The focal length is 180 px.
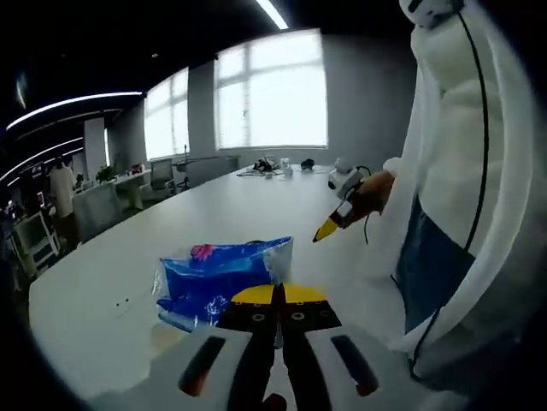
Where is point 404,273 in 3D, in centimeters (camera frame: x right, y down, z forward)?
(22.9, 12.8, 25.3)

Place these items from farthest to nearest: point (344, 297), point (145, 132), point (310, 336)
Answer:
1. point (145, 132)
2. point (344, 297)
3. point (310, 336)

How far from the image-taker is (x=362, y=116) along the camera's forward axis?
1874 mm

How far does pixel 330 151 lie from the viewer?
2.167 metres

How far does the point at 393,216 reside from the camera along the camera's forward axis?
277 millimetres

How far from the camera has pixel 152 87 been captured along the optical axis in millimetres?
2693

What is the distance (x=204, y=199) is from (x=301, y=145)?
1.697m

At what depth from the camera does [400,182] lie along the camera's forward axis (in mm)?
254

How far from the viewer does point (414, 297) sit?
7.66 inches

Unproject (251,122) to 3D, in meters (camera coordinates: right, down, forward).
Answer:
(-0.403, -1.179, 2.416)

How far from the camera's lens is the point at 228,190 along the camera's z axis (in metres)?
1.084

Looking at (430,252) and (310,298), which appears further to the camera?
(430,252)

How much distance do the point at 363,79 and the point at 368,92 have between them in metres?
0.200

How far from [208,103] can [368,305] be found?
10.280 feet

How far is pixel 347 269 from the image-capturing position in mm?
401

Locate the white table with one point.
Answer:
(120, 274)

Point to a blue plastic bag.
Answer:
(214, 278)

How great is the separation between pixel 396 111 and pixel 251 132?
202.1 cm

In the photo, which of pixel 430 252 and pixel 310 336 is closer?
pixel 310 336
